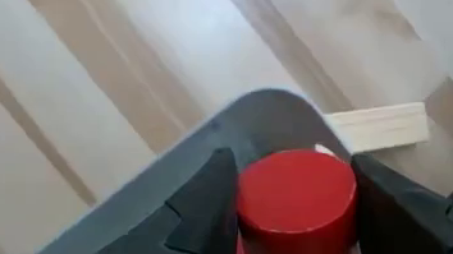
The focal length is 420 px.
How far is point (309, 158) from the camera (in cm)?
10.4
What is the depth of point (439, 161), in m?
0.270
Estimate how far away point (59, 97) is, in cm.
22.2
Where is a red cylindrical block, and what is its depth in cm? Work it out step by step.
Pixel: (297, 184)
Edge pixels: (243, 241), (354, 237)
Size in the image = √((354 - 243)² + (241 - 237)²) = 111 px
Real size ≈ 2.5 cm
Depth = focal length × real size / size in the image = 420 × 2.5 / 111 = 9.5 cm
